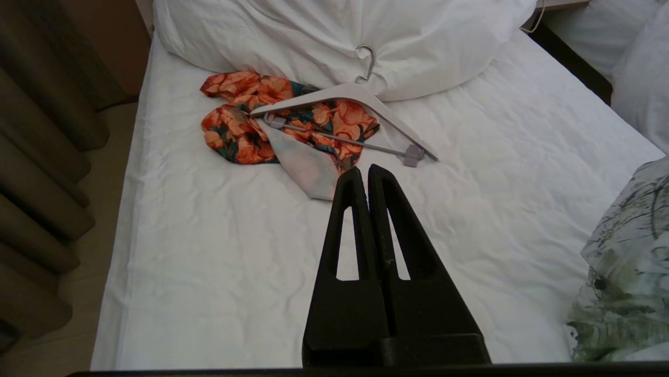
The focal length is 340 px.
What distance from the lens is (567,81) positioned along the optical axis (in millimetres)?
905

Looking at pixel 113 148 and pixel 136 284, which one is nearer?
pixel 136 284

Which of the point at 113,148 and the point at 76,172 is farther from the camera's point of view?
the point at 113,148

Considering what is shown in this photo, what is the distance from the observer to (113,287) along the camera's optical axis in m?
0.57

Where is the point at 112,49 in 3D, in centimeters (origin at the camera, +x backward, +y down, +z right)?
(-157.6, -67.9, -104.3)

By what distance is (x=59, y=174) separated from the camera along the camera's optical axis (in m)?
1.21

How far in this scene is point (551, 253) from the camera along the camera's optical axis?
595mm

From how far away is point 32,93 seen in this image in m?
1.23

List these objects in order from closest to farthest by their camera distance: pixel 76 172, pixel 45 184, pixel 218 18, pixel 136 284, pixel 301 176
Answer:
pixel 136 284 → pixel 301 176 → pixel 218 18 → pixel 45 184 → pixel 76 172

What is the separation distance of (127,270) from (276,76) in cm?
53.4

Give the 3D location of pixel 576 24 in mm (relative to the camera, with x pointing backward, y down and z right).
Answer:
(-1425, -721, 1036)

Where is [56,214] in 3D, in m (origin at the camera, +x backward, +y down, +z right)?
(-1.149, 0.072, -0.952)

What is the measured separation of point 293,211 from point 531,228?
0.45 m

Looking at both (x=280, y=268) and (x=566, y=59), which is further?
(x=566, y=59)

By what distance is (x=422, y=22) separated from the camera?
2.450 feet

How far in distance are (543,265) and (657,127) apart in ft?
2.79

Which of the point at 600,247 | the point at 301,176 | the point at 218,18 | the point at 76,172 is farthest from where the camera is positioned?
the point at 76,172

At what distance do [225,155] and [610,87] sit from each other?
4.923 feet

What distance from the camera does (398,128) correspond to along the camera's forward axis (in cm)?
76.2

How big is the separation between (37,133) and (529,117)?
1.57 m

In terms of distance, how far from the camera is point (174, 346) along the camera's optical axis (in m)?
0.51

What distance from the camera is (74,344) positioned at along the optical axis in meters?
1.03

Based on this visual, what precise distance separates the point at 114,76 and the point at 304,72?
1347 millimetres
